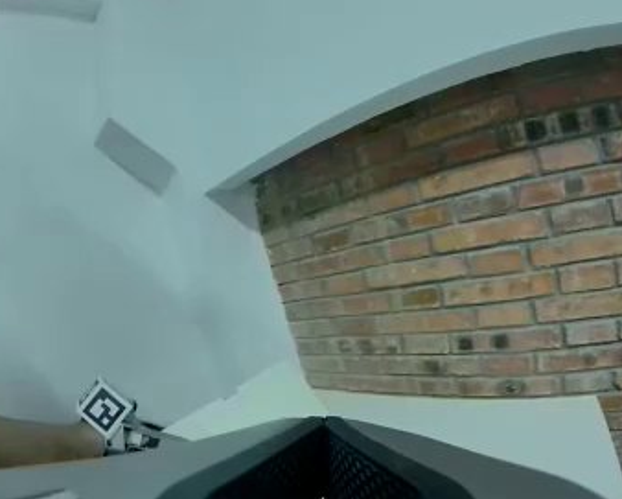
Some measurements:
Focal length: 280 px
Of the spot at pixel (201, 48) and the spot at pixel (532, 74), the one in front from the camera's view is the spot at pixel (532, 74).
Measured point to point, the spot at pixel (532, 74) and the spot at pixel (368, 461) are 64.3 centimeters apart.
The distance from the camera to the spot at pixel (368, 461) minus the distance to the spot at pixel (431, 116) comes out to -45.0 centimeters.
